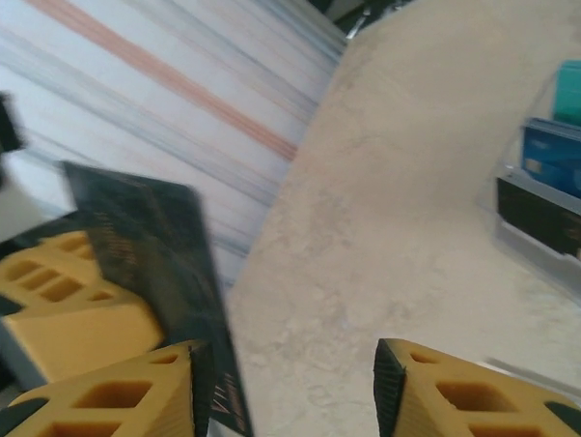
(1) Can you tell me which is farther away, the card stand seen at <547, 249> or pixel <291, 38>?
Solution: pixel <291, 38>
